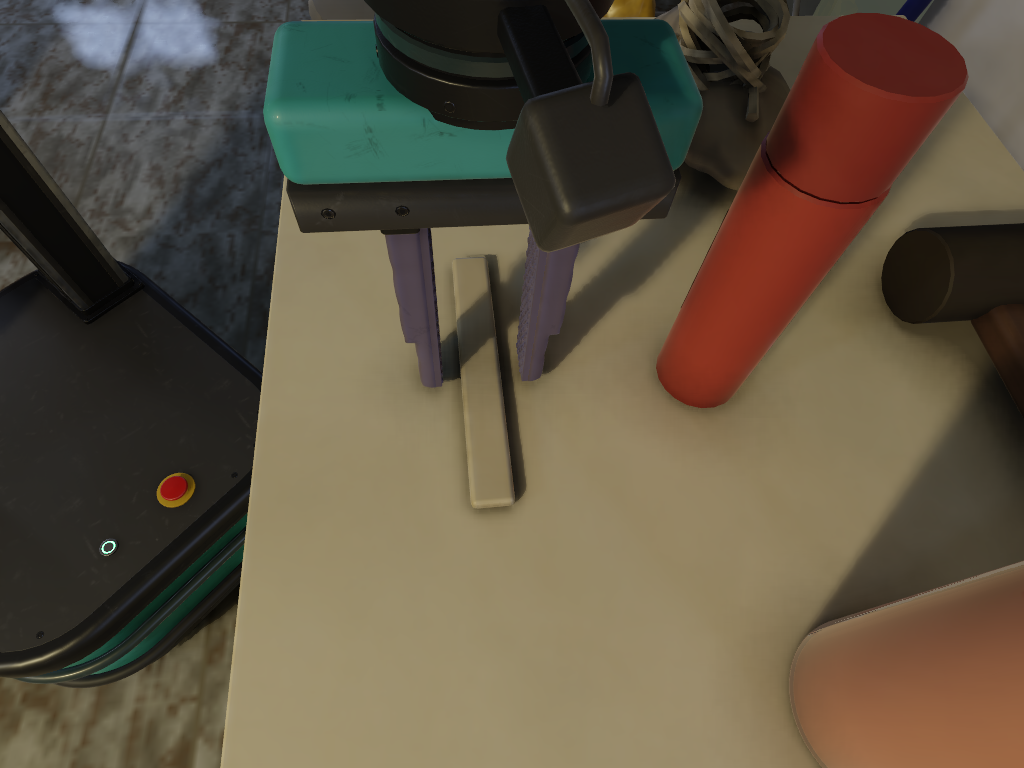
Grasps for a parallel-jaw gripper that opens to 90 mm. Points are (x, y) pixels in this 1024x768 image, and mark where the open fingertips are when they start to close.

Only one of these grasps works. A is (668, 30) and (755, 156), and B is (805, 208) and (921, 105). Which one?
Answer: B

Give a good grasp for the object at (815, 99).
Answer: [[749, 100], [937, 181]]

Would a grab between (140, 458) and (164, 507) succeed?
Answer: No

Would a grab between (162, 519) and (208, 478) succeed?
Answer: No

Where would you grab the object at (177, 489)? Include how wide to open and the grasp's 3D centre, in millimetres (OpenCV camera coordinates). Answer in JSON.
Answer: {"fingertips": [[151, 510], [198, 469]], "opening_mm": 72, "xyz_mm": [-443, 139, 794]}

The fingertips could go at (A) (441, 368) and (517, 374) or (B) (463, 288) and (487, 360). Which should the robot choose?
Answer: A

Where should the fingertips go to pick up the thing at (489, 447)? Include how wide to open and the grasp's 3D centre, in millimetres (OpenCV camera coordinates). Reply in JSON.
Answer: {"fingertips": [[440, 374], [518, 369]], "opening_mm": 44, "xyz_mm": [-18, -7, 339]}

